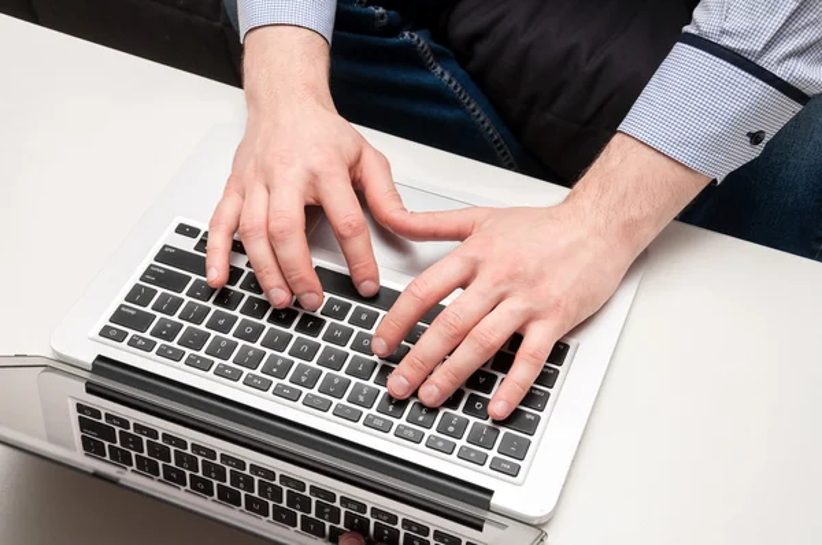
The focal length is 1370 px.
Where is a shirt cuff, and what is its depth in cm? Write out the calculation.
Location: (711, 107)
Edges: (628, 114), (808, 99)
Span in pixels = √((808 − 628)² + (114 − 99)²) = 181 px
True span ≈ 10.8 cm
Depth = focal length × true span ÷ span in pixels = 1370 × 10.8 ÷ 181 = 81.7 cm
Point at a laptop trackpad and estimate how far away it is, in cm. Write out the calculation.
Location: (392, 243)
Edges: (311, 245), (470, 204)
Span in pixels = √((470 − 311)² + (245 − 204)²) = 164 px
True span ≈ 9.6 cm
Depth = focal length × true span ÷ span in pixels = 1370 × 9.6 ÷ 164 = 80.2 cm
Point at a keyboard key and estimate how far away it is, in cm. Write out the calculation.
Location: (165, 278)
Edges: (143, 273), (188, 282)
Span in pixels = √((188 − 143)² + (282 − 273)²) = 46 px
True span ≈ 2.6 cm
Depth = focal length × true span ÷ span in pixels = 1370 × 2.6 ÷ 46 = 77.4 cm
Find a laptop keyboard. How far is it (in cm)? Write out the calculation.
Location: (324, 355)
Edges: (126, 289), (541, 429)
Span in pixels = √((541 − 126)² + (429 − 289)²) = 438 px
True span ≈ 23.8 cm
Depth = focal length × true span ÷ span in pixels = 1370 × 23.8 ÷ 438 = 74.4 cm
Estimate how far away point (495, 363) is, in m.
0.749
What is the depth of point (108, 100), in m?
0.890
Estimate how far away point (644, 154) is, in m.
0.818
